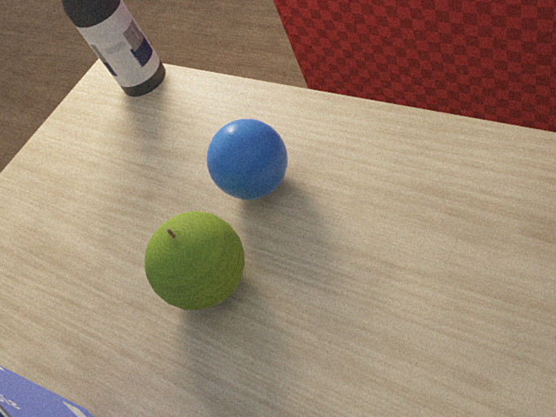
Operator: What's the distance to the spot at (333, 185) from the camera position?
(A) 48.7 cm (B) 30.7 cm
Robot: A
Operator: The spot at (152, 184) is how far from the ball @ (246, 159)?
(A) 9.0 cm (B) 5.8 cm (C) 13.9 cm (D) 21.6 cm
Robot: C
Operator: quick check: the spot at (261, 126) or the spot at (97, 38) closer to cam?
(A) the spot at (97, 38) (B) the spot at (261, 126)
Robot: B
